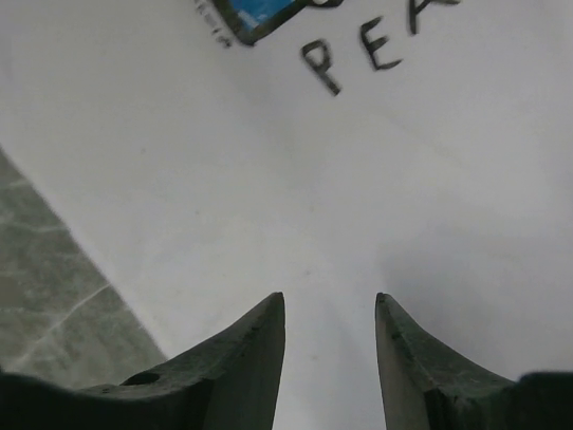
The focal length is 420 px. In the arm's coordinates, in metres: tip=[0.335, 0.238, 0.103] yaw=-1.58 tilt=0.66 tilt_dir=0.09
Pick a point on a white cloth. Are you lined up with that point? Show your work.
White cloth: at (484, 180)
Going straight down, the gripper lands at: (348, 250)
Offset right in the image ~ 0.073 m
Offset up in the image ~ 0.041 m
Image right, in the arm's axes = (cos(yaw), sin(yaw)) = (cos(-1.58), sin(-1.58)) = (-0.009, -1.000)
Image up, in the arm's axes = (-sin(yaw), cos(yaw)) = (1.000, -0.009)
Move = offset right * image right + offset up * image up = 0.073 * (-0.009, -1.000) + 0.041 * (1.000, -0.009) = (0.040, -0.073) m
Target = tip + move = (0.335, 0.238) + (0.040, -0.073) = (0.375, 0.165) m
Distance to move = sqrt(0.040**2 + (-0.073)**2) = 0.083 m
Lined up (within 0.02 m)? 0.083 >= 0.02, so no
